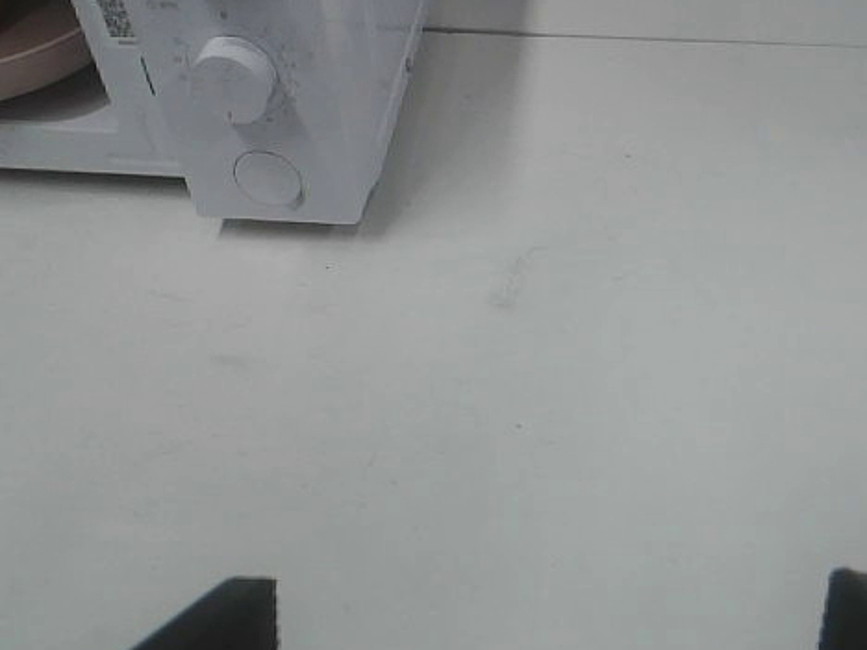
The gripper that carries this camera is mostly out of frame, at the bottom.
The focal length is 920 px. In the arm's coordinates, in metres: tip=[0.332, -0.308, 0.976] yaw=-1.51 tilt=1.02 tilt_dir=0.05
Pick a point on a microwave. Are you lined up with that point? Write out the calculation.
Microwave: pixel (310, 87)
Spot straight below the gripper: below the picture
Offset right in the picture ≈ -0.108 m
Offset up in the picture ≈ 0.351 m
Picture right, in the arm's axes = (cos(yaw), sin(yaw)) = (cos(-1.51), sin(-1.51)) = (0.061, -0.998)
Picture up, in the arm's axes = (-sin(yaw), cos(yaw)) = (0.998, 0.061)
Move = offset right × picture right + offset up × picture up = -0.108 × (0.061, -0.998) + 0.351 × (0.998, 0.061) = (0.344, 0.129) m
New position = tip + move = (0.332, -0.308) + (0.344, 0.129) = (0.676, -0.179) m
Length of the move = √(0.344² + 0.129²) = 0.367 m
Lined up (within 0.02 m)? 0.367 ≥ 0.02, so no
